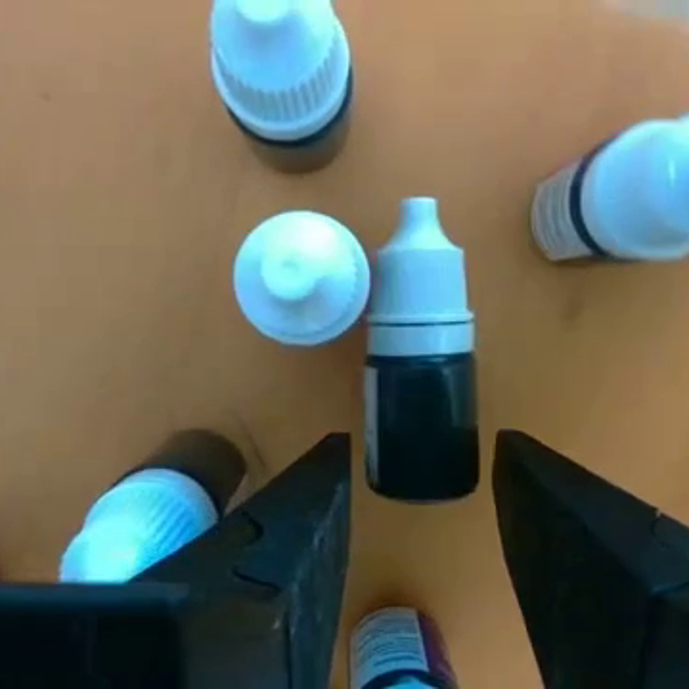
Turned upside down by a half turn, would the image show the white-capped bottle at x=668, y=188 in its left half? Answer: yes
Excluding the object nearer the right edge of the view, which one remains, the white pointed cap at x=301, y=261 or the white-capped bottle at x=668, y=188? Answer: the white pointed cap
